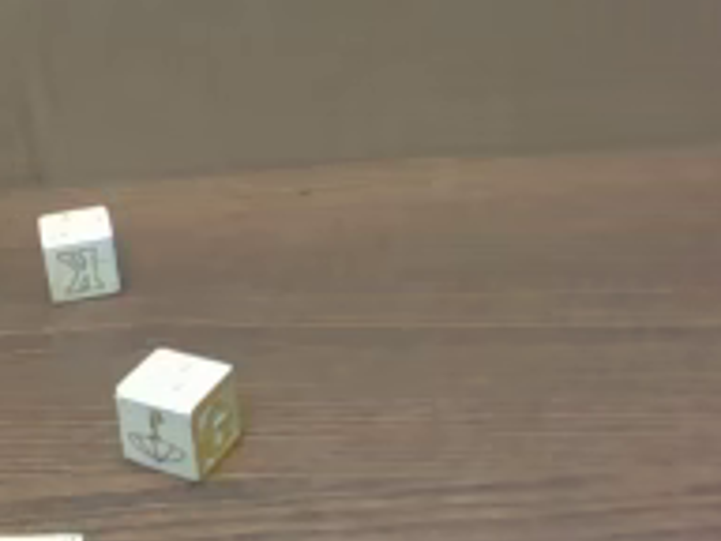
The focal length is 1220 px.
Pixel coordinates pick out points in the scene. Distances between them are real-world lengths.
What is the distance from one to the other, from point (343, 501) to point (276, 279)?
0.148 m

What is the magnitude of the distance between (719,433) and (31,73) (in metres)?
0.367

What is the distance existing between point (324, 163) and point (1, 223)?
16.8 centimetres

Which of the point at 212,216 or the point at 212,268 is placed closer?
the point at 212,268

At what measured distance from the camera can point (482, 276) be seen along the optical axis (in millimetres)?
527

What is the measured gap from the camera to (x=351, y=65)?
2.021 feet

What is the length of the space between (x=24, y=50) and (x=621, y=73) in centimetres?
29.2

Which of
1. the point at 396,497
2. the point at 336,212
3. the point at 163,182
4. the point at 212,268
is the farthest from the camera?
the point at 163,182

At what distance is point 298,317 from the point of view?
50.4 cm

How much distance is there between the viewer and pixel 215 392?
0.409 meters

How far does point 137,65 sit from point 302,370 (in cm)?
22.0

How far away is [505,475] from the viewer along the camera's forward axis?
1.358ft

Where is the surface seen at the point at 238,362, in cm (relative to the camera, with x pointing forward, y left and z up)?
(47.7, 4.8, -3.6)

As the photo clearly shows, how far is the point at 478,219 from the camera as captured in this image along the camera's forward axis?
573mm

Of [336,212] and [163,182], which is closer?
[336,212]

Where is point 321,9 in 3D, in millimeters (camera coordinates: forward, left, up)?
(602, 20, 127)

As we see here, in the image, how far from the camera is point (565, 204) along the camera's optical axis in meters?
0.585

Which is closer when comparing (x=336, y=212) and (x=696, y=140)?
(x=336, y=212)

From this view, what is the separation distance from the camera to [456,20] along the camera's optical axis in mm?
608

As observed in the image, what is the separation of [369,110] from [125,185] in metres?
0.130

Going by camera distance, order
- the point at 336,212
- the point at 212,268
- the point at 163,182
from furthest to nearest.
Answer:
the point at 163,182, the point at 336,212, the point at 212,268

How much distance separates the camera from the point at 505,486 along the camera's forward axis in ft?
1.340

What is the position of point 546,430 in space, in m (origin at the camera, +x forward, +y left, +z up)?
(0.434, -0.059, -0.053)
